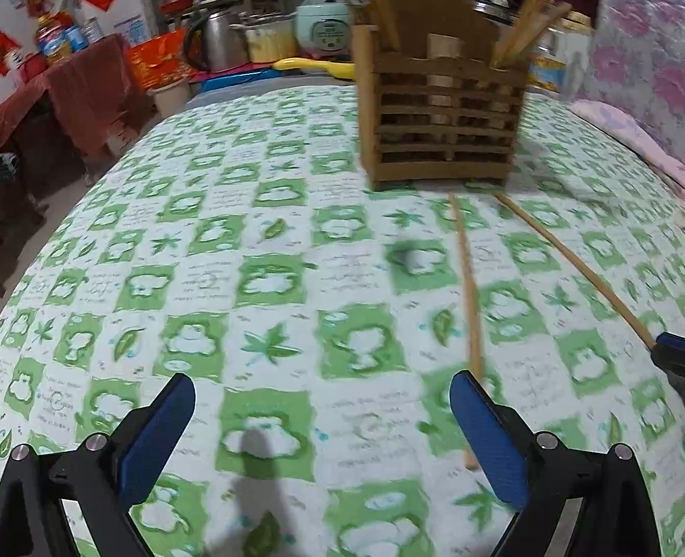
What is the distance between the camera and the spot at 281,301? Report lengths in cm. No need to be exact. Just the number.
18
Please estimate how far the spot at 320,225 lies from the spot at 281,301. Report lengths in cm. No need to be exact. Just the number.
7
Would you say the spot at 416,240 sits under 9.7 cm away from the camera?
Nope
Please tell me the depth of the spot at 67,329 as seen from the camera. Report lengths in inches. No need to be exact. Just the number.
6
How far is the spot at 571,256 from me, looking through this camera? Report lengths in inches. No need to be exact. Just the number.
8
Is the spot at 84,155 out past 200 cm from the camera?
Nope
